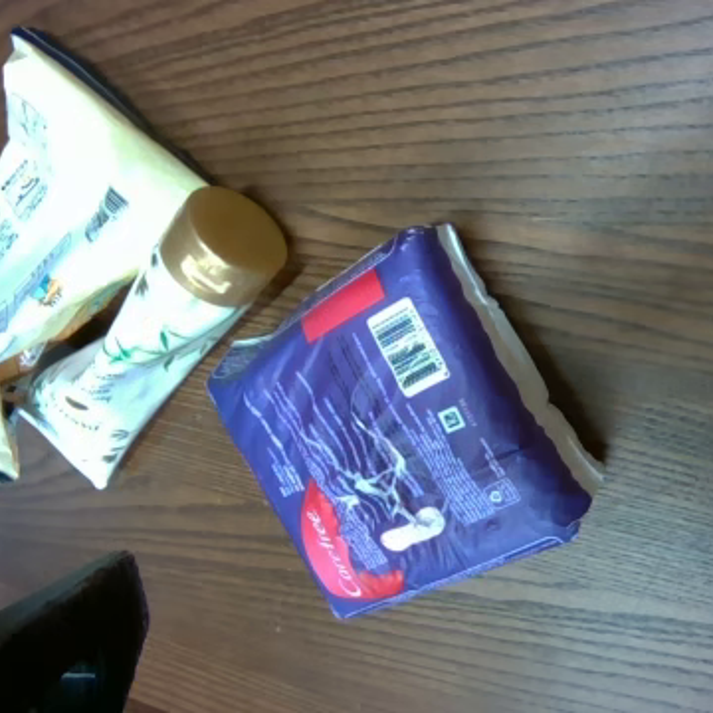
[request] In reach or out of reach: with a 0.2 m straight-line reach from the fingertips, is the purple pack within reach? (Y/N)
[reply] Y
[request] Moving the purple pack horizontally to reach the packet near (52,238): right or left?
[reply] Left
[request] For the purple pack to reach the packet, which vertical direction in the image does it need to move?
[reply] Up
